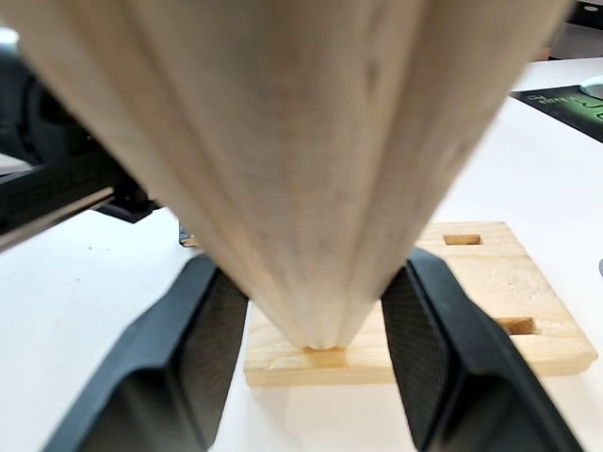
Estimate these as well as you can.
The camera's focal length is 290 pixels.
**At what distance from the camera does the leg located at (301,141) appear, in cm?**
It's about 4.4cm away.

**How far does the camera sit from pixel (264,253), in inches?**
The camera is 2.4in from pixel (264,253).

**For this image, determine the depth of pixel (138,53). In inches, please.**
Somewhere near 1.5in.

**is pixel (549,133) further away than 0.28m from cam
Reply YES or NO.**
YES.

